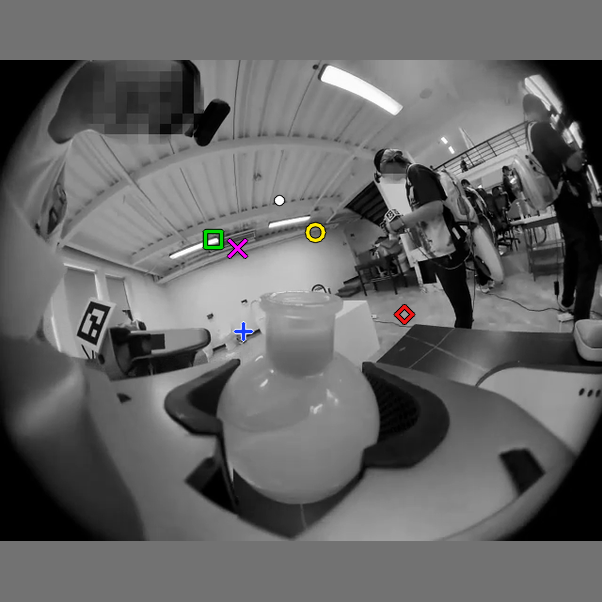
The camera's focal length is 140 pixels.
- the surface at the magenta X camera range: 3.66 metres
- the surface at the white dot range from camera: 2.79 metres
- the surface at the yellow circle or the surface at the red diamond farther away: The surface at the yellow circle
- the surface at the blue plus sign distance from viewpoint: 4.03 metres
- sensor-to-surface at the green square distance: 2.71 metres
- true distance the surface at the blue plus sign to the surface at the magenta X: 2.42 metres
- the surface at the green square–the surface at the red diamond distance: 3.81 metres
